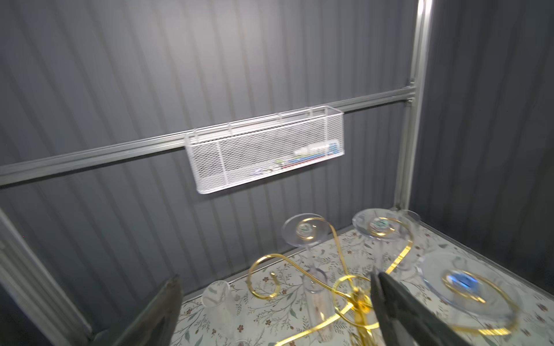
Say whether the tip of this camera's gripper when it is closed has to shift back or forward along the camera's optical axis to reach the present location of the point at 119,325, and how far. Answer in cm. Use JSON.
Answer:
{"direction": "back", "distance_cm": 3.0}

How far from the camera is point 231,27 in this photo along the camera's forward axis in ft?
1.512

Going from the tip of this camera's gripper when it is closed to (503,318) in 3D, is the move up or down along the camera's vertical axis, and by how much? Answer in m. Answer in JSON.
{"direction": "down", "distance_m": 0.060}

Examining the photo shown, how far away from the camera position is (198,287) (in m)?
0.656

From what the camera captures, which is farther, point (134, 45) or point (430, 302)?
point (430, 302)

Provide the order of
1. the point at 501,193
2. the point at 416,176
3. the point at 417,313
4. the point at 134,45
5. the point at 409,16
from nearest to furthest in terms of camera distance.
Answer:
the point at 417,313 → the point at 134,45 → the point at 501,193 → the point at 409,16 → the point at 416,176

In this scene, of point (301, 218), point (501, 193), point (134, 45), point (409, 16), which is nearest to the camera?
point (301, 218)

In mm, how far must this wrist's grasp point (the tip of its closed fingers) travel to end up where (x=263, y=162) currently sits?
384

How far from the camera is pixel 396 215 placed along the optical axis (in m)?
0.289

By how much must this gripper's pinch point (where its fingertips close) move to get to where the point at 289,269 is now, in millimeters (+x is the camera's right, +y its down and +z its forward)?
(41, 252, 560)

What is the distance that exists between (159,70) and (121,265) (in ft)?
1.648

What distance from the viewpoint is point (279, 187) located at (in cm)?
64.9

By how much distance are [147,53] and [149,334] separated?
1.709ft

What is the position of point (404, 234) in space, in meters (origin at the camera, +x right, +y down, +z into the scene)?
(0.170, 0.077, 0.259)

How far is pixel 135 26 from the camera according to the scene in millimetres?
404

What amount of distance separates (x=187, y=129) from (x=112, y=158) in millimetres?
173

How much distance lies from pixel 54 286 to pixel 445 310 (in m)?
0.987

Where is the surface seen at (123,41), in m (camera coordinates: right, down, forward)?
(-0.321, -0.259, 0.405)

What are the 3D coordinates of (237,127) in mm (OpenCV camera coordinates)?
(-106, -114, 520)

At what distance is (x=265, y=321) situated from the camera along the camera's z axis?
0.518m

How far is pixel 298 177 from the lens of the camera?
0.663 metres

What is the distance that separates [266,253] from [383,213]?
512 millimetres

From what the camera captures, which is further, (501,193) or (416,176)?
(416,176)

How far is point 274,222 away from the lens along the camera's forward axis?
68.5 centimetres

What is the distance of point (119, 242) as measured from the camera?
52.4 cm

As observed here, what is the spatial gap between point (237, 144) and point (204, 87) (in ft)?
0.581

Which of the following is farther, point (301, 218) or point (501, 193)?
point (501, 193)
